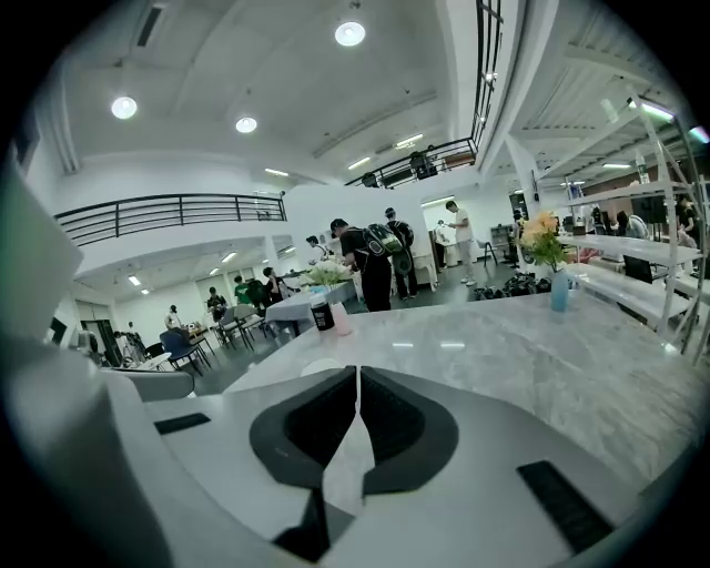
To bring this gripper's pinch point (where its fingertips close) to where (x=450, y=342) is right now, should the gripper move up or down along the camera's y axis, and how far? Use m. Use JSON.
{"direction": "down", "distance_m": 0.095}

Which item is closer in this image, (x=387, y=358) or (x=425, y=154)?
(x=387, y=358)

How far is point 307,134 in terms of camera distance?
4622mm

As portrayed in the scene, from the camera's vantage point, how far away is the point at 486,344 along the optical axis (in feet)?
1.122

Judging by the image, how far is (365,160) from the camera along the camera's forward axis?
6603mm

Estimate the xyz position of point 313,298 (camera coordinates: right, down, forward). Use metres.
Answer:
(-0.202, 0.053, 0.725)

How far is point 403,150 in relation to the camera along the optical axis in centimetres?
594.6

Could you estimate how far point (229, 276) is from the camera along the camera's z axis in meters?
4.762

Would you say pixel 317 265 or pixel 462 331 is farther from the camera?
pixel 317 265

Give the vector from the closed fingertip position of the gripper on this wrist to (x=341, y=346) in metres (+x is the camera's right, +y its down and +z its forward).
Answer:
(-0.054, 0.150, 0.442)

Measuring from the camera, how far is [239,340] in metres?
3.196

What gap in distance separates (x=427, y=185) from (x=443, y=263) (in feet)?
8.097

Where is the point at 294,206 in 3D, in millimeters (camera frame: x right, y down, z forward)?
(-1947, -2424, 4590)

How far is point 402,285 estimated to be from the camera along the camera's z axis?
3.208 m

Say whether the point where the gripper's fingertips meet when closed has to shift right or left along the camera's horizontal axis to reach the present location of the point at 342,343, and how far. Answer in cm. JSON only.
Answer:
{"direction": "left", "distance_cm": 5.2}

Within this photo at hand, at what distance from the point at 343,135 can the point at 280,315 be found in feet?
23.285

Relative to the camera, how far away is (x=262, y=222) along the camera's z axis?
4.218m

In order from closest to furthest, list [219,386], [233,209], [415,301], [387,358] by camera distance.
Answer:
[387,358] < [219,386] < [415,301] < [233,209]

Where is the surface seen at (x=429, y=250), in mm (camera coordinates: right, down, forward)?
(1488, -777, 3323)

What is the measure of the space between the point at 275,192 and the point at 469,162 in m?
6.229

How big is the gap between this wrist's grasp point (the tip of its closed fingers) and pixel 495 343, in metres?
0.416

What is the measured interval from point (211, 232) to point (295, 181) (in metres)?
4.139

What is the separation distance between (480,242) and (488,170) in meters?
1.903

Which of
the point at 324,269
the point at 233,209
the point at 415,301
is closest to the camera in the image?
the point at 324,269

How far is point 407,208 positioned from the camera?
337.6 cm

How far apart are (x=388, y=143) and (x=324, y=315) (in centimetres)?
852.2

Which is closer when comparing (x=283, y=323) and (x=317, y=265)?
(x=317, y=265)
